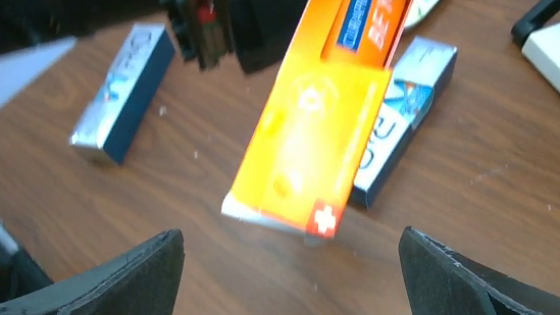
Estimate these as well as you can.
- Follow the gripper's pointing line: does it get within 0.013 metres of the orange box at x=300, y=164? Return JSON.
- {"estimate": false}
